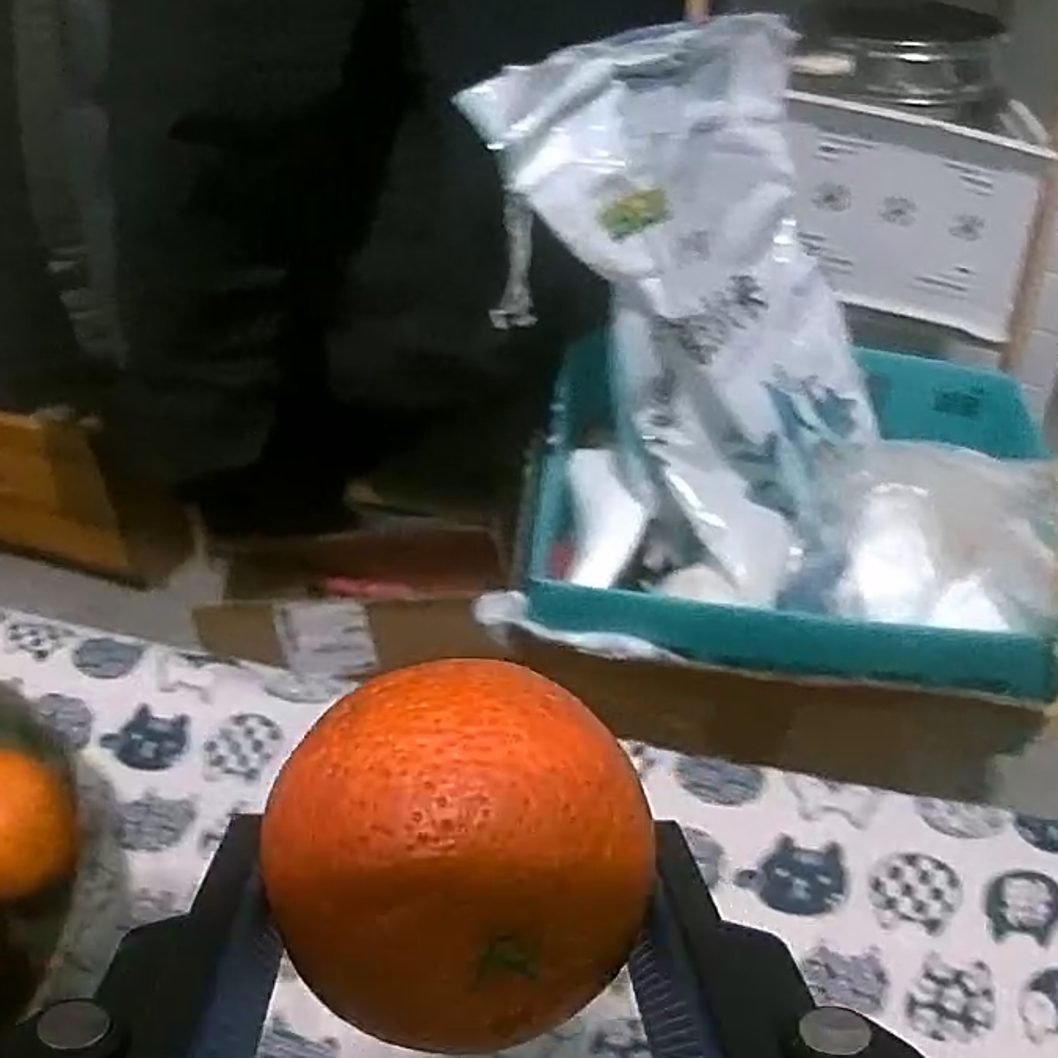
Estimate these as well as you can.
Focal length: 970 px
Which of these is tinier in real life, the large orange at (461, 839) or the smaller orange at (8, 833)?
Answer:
the large orange
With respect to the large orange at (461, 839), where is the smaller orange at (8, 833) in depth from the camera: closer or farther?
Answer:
farther
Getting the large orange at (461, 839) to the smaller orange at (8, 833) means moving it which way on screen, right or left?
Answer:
left
